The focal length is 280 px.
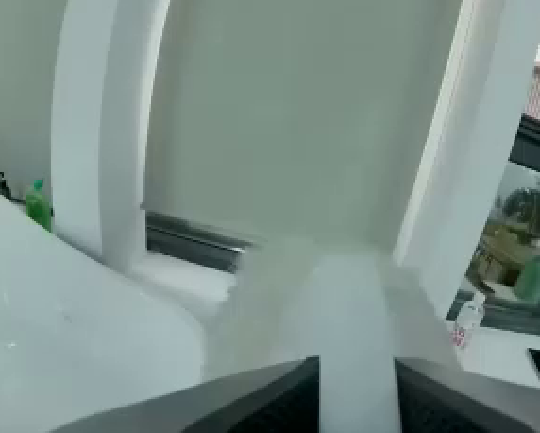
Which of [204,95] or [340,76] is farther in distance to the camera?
[204,95]

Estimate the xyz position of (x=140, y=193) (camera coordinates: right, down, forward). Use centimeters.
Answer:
(-39.2, -6.8, 86.6)

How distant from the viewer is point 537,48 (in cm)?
32.8

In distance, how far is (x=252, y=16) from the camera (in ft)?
2.097

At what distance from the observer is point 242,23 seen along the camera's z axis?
2.138 feet

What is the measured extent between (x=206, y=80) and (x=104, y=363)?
0.698 m

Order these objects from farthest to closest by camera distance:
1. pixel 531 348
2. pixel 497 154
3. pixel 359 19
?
pixel 531 348, pixel 359 19, pixel 497 154

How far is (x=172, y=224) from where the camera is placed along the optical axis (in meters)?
1.133

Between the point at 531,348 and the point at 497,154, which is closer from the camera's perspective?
the point at 497,154

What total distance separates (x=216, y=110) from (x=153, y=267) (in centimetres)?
53.6

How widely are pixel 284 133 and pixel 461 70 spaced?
0.443 metres

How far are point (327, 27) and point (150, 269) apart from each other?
86.3 centimetres

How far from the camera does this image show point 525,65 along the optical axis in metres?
0.345

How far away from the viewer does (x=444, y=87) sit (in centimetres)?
54.7

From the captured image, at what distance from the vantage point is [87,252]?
2.568ft

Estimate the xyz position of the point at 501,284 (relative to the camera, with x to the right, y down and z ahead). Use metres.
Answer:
(1.073, 0.330, 1.035)

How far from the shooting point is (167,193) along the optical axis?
84.2cm

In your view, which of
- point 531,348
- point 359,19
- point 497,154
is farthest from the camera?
point 531,348

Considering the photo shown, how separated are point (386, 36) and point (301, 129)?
0.988ft

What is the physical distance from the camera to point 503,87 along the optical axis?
37.2cm

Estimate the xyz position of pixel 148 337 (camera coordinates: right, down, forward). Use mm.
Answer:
(-269, 253, 589)

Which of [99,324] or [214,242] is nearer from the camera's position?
[99,324]

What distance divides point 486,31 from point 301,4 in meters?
0.424
